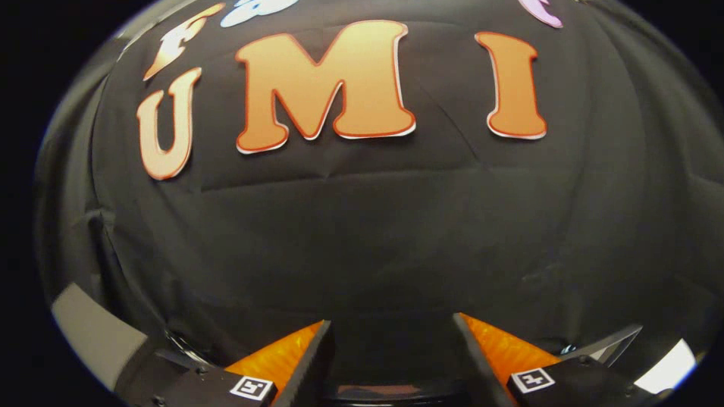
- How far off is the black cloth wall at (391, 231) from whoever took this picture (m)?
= 0.502
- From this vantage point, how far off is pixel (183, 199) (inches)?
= 21.2
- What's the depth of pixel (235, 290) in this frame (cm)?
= 58.9
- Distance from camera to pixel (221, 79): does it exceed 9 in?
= yes
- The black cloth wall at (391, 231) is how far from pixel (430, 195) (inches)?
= 4.6
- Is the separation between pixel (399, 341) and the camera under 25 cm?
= no
